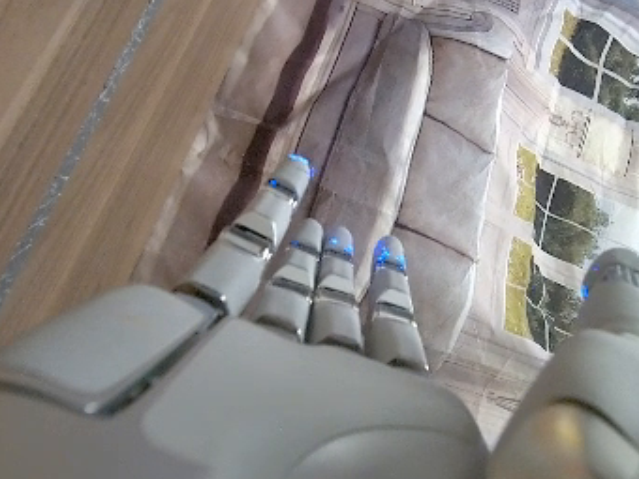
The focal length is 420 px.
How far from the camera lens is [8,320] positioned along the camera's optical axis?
35.5 cm

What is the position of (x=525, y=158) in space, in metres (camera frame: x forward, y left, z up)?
(0.731, -0.385, 0.139)

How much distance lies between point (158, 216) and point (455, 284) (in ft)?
1.393

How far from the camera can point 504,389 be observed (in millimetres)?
637

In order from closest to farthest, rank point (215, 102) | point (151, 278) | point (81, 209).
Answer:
point (81, 209) < point (151, 278) < point (215, 102)

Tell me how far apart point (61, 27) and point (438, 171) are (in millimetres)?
501

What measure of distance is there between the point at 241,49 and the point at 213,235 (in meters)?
0.283

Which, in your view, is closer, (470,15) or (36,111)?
(36,111)

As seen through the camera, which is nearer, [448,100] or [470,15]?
[448,100]

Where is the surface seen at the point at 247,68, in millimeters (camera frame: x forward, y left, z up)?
(676, 106, 244)

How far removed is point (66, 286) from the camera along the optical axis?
0.427 m

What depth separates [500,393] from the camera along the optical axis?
0.641m

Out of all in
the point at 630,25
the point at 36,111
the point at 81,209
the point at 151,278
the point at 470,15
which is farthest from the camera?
the point at 630,25

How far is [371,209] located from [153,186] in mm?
280

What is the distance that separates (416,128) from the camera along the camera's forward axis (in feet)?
2.125

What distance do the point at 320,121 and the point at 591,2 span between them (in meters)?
0.705

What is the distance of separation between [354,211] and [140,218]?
27.0cm

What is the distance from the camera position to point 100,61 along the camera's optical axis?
34.3 cm

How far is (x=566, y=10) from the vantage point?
83.6 centimetres

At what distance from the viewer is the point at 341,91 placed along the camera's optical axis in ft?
2.222

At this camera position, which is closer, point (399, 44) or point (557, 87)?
point (399, 44)

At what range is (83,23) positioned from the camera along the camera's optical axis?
31.0 centimetres

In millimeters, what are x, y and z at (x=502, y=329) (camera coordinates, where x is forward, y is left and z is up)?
(600, -281, -127)
